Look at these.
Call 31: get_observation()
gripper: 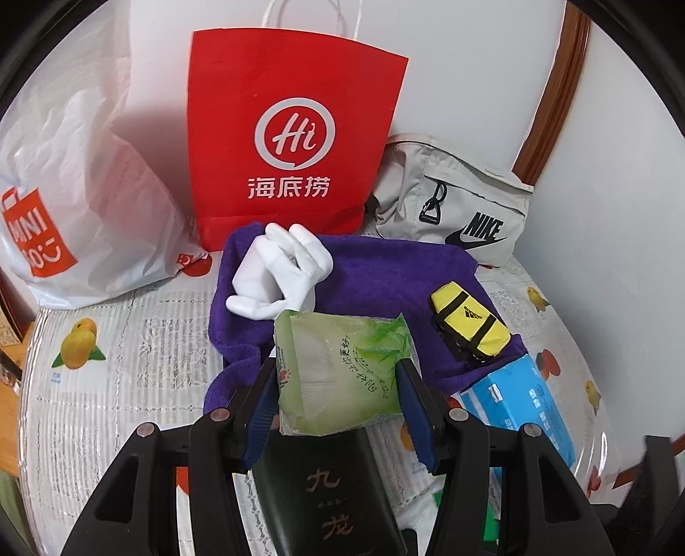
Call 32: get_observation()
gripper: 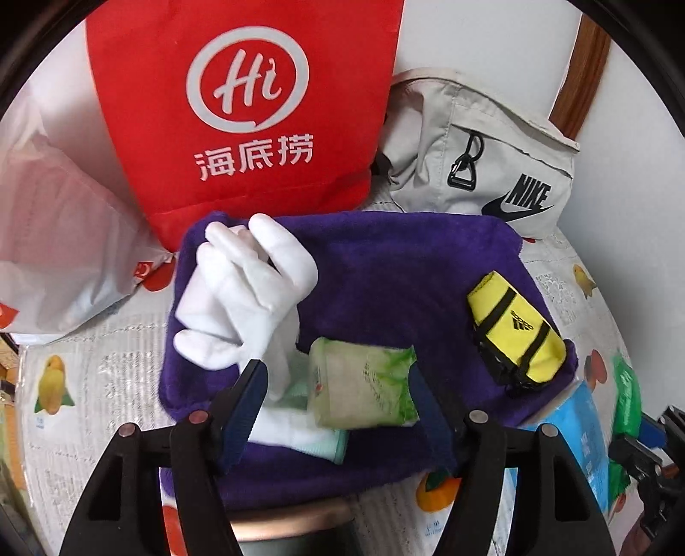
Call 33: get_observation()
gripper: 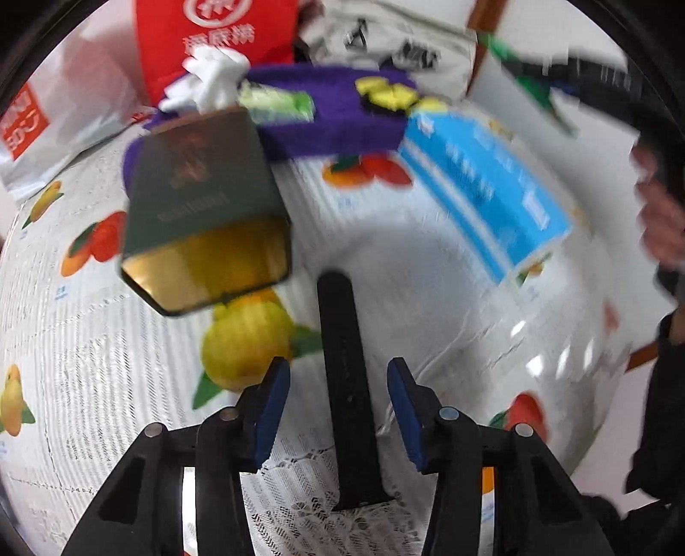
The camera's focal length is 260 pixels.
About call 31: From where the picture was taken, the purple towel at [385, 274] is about 34.7 centimetres away.
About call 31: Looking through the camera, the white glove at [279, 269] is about 21.6 centimetres away.
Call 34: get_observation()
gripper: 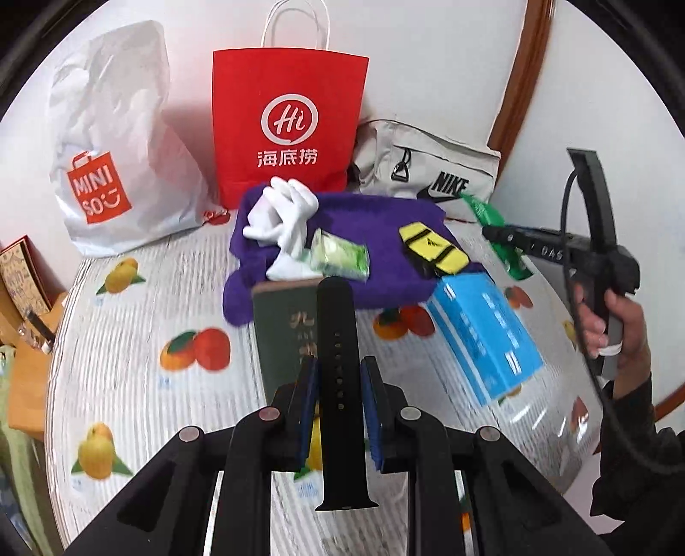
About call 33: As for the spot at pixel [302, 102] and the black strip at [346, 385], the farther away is the spot at pixel [302, 102].
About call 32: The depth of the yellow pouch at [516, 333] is 18.0 centimetres.
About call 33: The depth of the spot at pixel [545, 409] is 13.6 centimetres.
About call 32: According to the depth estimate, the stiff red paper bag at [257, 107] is 14.4 centimetres from the camera.
